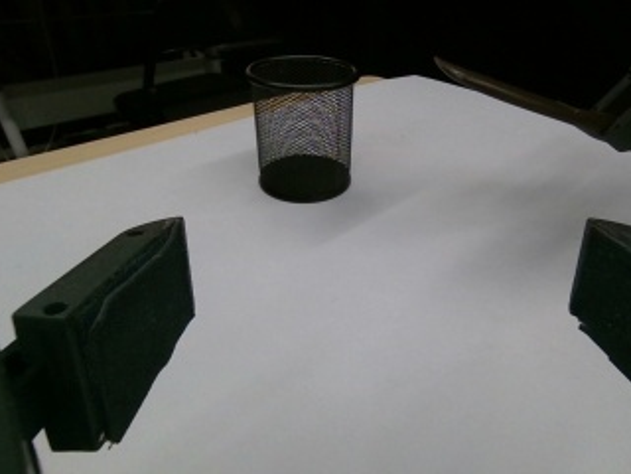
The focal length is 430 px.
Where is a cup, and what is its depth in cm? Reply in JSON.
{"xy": [312, 149], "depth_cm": 33.8}
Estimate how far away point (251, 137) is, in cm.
47.3
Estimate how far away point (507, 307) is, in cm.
27.2
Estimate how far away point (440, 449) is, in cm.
19.5
